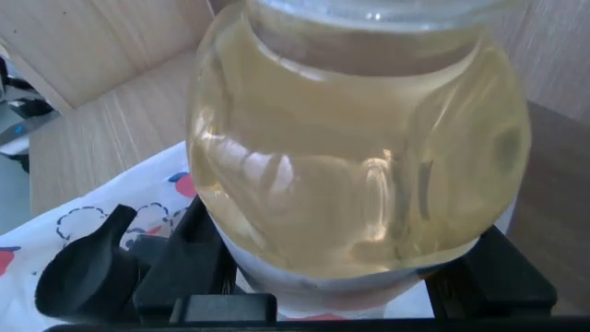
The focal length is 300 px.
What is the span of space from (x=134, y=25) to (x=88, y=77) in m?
0.11

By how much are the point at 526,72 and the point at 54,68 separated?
593 millimetres

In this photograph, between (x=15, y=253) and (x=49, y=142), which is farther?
(x=49, y=142)

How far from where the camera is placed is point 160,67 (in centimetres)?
49.9

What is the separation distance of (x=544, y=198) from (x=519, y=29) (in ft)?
0.49

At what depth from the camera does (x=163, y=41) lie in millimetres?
484

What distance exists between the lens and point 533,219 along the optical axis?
0.22m

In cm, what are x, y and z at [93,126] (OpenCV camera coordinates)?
(-28.3, -5.5, 42.2)

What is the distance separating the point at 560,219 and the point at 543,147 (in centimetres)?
7.2

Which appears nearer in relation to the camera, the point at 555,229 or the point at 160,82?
the point at 555,229

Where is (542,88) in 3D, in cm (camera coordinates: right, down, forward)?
(22.3, -7.0, 27.1)

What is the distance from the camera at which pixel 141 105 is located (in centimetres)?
43.1

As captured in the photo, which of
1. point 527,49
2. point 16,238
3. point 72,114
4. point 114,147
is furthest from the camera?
point 72,114

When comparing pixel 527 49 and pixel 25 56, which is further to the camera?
pixel 25 56

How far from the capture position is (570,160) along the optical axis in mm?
246

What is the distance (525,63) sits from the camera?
27.2cm

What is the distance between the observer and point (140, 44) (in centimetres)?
47.2

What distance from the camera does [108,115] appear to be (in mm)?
432

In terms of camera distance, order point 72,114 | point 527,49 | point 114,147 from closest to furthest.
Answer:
1. point 527,49
2. point 114,147
3. point 72,114

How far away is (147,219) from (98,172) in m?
0.17

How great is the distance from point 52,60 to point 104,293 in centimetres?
47.4

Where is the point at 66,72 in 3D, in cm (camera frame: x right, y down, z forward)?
(-34.3, -14.1, 45.0)

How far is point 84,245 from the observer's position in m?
0.12
